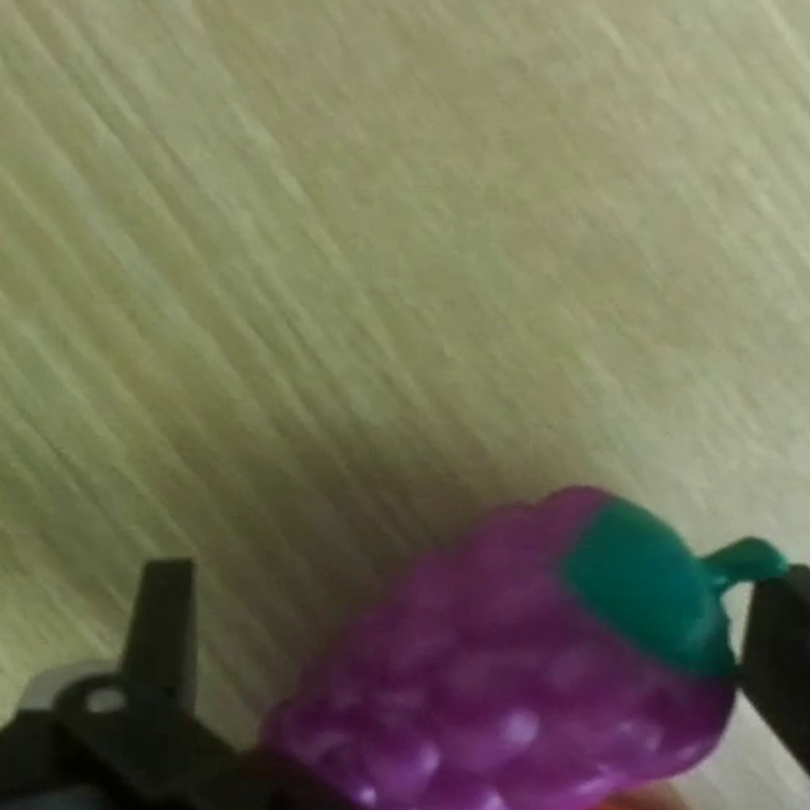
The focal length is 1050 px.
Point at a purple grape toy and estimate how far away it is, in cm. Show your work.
Location: (497, 657)
Endpoints: (431, 555), (650, 783)
Apparent span = √((650 − 431)² + (783 − 555)²) = 316 px
Physical span ≈ 4.1 cm
Distance from the camera = focal length × physical span ÷ apparent span = 1050 × 4.1 ÷ 316 = 13.6 cm
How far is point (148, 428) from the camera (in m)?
0.169
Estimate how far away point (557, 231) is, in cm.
16.8
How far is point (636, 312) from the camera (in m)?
0.171
